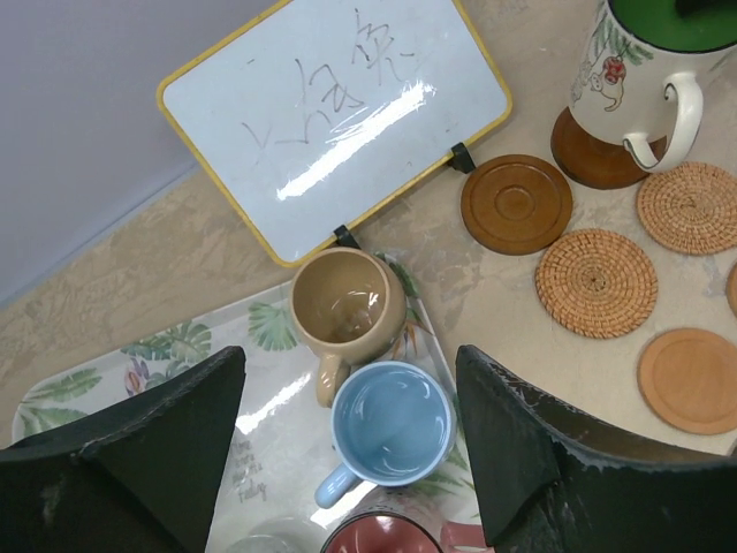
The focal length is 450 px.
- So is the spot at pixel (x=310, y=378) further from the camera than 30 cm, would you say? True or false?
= true
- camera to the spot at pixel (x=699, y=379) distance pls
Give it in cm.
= 38.1
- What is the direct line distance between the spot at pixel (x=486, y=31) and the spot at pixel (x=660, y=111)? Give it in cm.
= 27.4
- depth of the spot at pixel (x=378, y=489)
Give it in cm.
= 39.0
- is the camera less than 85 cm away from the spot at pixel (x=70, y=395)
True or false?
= true
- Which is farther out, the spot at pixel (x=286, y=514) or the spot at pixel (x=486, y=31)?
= spot at pixel (x=486, y=31)
